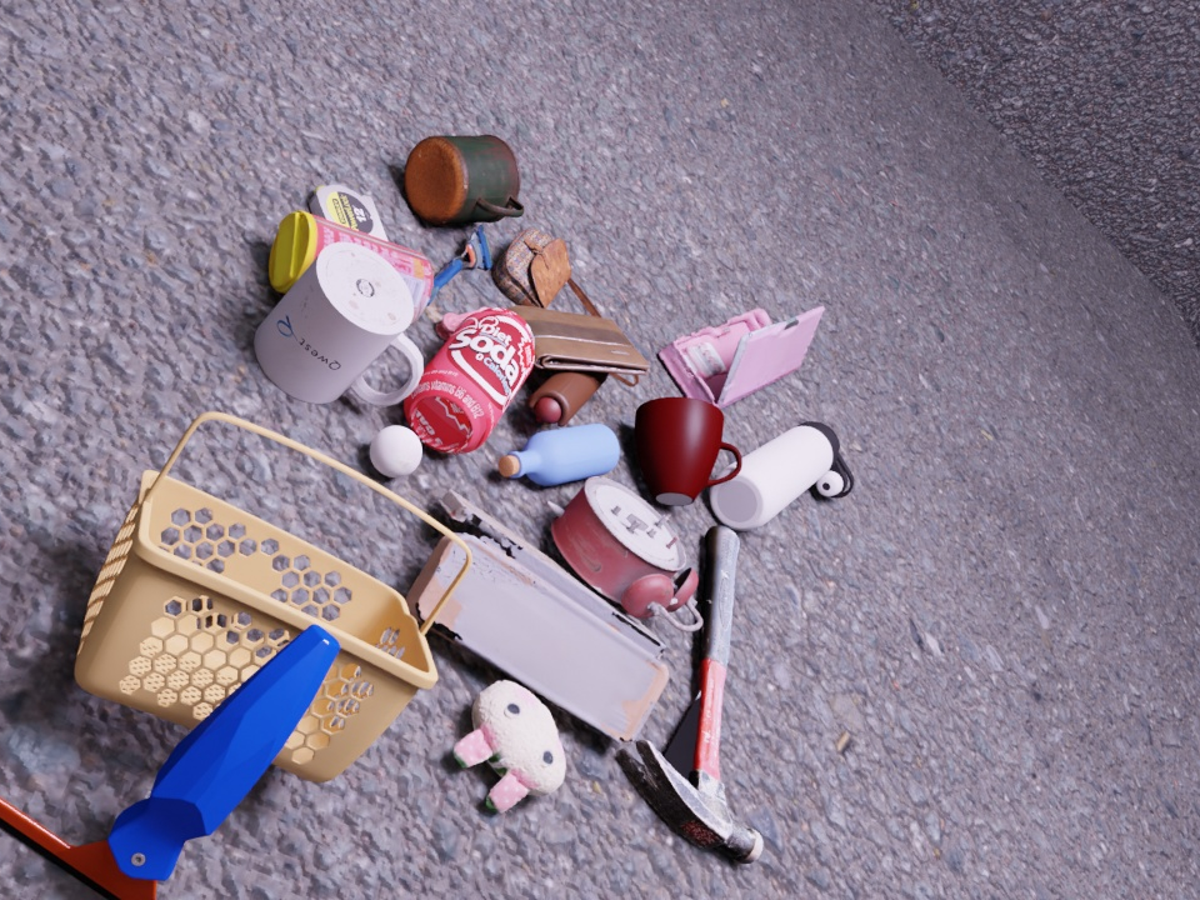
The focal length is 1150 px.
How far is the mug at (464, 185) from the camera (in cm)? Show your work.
Edges: (404, 180), (519, 180)
Actual span across the view ~ 11.0 cm
Span in pixels = 519 - 404 = 115 px
Distance from the camera = focal length * actual span / span in pixels = 1150 * 11.0 / 115 = 110.0 cm
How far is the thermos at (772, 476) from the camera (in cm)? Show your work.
Edges: (707, 502), (840, 453)
Actual span across the view ~ 15.2 cm
Span in pixels = sqrt((840 - 707)**2 + (502 - 453)**2) = 142 px
Distance from the camera = focal length * actual span / span in pixels = 1150 * 15.2 / 142 = 123.1 cm
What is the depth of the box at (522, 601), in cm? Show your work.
Edges: (432, 551), (655, 704)
Actual span across the view ~ 21.2 cm
Span in pixels = sqrt((655 - 432)**2 + (704 - 551)**2) = 270 px
Distance from the camera = focal length * actual span / span in pixels = 1150 * 21.2 / 270 = 90.3 cm
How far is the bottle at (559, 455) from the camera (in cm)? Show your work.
Edges: (498, 468), (620, 444)
Actual span across the view ~ 10.9 cm
Span in pixels = sqrt((620 - 498)**2 + (468 - 444)**2) = 124 px
Distance from the camera = focal length * actual span / span in pixels = 1150 * 10.9 / 124 = 101.1 cm
